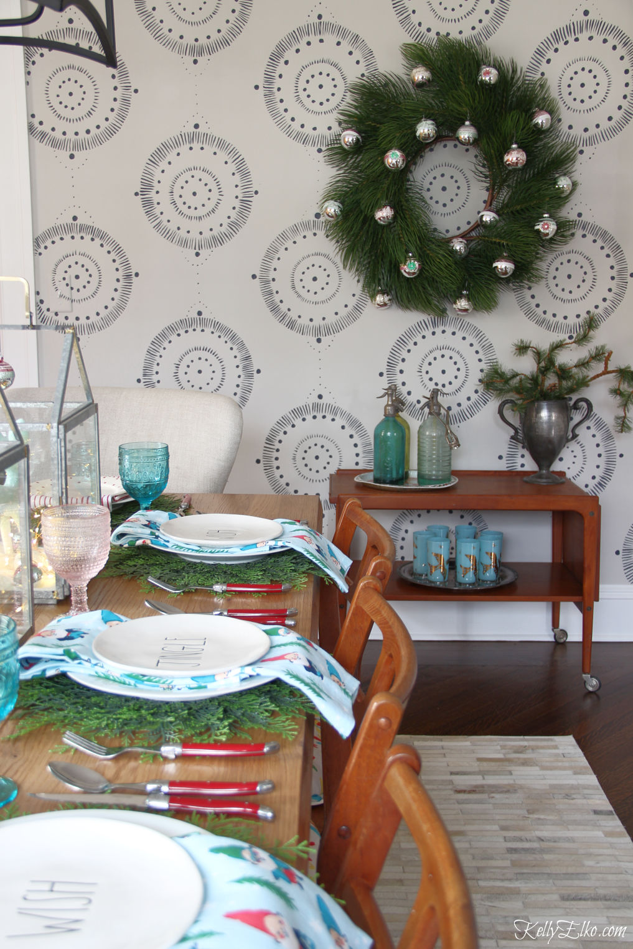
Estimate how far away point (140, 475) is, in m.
1.441
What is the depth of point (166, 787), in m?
0.677
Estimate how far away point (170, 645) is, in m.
0.924
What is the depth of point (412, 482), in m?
2.723
